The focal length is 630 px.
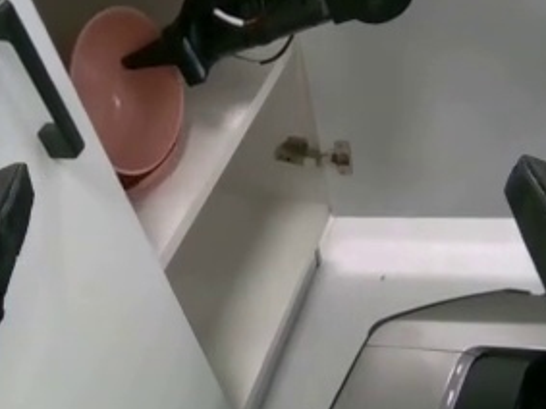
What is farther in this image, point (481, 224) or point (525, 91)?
point (481, 224)

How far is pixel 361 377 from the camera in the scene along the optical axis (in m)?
0.61

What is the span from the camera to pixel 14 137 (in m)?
0.33

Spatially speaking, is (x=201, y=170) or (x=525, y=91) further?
(x=525, y=91)

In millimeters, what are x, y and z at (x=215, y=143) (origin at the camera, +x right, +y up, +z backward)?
(-60, 61, -639)

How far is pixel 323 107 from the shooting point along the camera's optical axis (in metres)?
0.83

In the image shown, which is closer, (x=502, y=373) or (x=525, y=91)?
(x=502, y=373)

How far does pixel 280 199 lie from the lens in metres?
0.97

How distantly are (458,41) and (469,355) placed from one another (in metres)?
0.35

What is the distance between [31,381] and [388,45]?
56.3cm

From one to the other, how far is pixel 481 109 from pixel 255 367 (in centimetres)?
41.8

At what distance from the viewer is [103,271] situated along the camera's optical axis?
42.1 centimetres

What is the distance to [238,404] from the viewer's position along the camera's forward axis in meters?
0.74

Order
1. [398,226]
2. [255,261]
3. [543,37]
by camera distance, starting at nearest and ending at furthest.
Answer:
[543,37] < [255,261] < [398,226]

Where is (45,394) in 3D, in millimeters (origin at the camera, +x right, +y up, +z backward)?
(-137, -114, -368)

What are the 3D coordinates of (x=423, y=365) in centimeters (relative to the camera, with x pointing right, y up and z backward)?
(14.2, -15.4, -60.9)

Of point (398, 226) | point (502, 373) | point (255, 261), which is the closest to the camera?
point (502, 373)

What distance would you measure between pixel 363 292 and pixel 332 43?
39.8 centimetres

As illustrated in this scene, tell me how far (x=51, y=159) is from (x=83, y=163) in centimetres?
3.4

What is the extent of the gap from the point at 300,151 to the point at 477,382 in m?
0.41

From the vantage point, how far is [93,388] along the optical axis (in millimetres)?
417

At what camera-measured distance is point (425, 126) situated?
2.696 ft

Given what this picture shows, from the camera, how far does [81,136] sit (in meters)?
0.40
